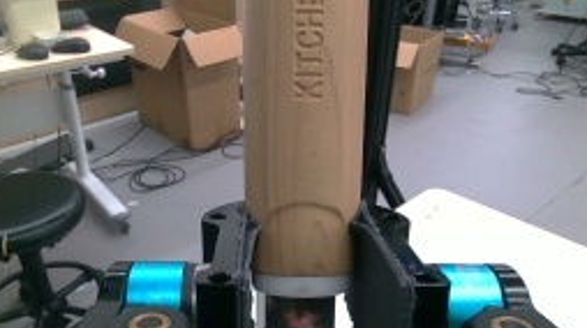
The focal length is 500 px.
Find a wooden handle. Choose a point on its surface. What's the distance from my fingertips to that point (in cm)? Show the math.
Where the fingertips would meet: at (298, 250), depth ~ 11.2 cm
Wooden handle: at (303, 63), depth ~ 9.6 cm
Forward = object depth - fingertip depth = 9.6 - 11.2 = -1.6 cm
Right of the fingertips ~ 0.0 cm
Down from the fingertips ~ -3.7 cm
Total distance = sqrt(forward**2 + right**2 + down**2) = sqrt((-1.6)**2 + 0.0**2 + (-3.7)**2) = 4.0 cm
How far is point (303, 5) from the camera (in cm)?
9.3
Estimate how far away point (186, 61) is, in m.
2.080
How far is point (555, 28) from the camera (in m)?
4.401
